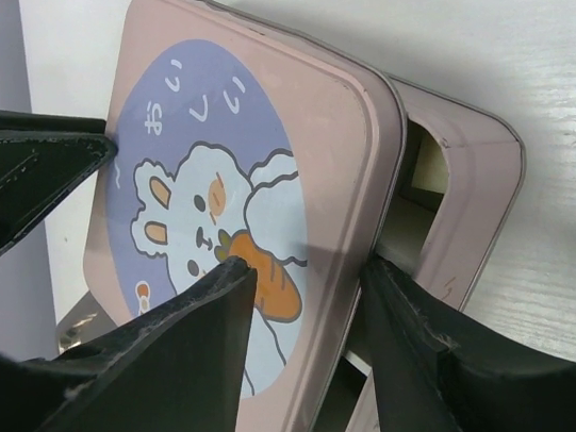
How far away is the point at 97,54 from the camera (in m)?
0.400

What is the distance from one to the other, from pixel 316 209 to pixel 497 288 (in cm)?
8.5

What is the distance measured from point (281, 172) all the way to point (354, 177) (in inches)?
1.27

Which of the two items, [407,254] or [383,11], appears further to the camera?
[383,11]

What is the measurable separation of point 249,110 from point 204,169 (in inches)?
1.57

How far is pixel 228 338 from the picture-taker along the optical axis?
0.369 ft

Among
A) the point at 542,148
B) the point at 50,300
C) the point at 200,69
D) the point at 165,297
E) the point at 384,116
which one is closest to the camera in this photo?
the point at 384,116

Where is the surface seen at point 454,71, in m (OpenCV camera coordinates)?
(0.066, -0.057, 0.178)

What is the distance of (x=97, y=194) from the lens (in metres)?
0.285

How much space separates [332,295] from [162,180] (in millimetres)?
116

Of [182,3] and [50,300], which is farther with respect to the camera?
[50,300]

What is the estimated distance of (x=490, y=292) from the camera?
0.589ft

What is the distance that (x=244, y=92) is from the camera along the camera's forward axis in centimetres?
17.0

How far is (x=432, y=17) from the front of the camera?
18.1 centimetres

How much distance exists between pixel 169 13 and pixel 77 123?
9.5 centimetres

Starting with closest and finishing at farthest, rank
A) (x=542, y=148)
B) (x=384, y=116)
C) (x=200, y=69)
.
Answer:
(x=384, y=116) < (x=542, y=148) < (x=200, y=69)

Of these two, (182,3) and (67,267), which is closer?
(182,3)

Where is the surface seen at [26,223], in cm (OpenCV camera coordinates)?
(-13.5, 0.4, 24.7)

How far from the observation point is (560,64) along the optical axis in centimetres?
15.0

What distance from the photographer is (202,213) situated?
0.657 feet

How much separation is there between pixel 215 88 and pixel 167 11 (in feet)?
0.180

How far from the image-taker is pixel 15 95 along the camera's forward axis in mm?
568

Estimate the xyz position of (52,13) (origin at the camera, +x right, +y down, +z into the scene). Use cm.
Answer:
(-22.9, -19.8, 45.9)
